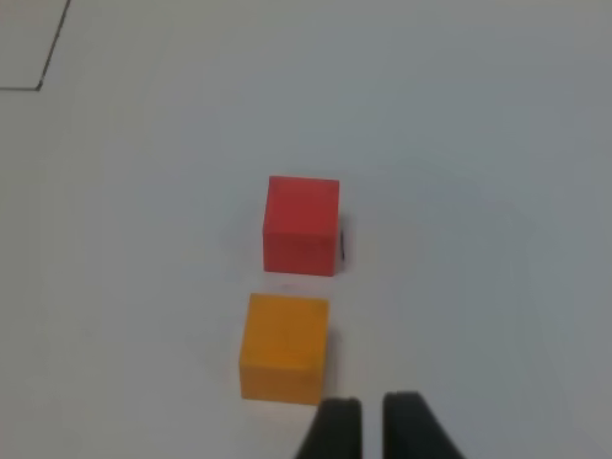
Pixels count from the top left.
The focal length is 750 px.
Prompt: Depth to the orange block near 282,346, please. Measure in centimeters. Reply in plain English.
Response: From the lens, the orange block near 282,346 is about 36.1 cm away.

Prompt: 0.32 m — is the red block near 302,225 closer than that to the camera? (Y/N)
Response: N

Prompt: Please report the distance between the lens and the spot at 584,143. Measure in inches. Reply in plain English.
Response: The estimated depth of the spot at 584,143 from the camera is 20.3 in.

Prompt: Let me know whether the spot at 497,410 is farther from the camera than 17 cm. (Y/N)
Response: Y

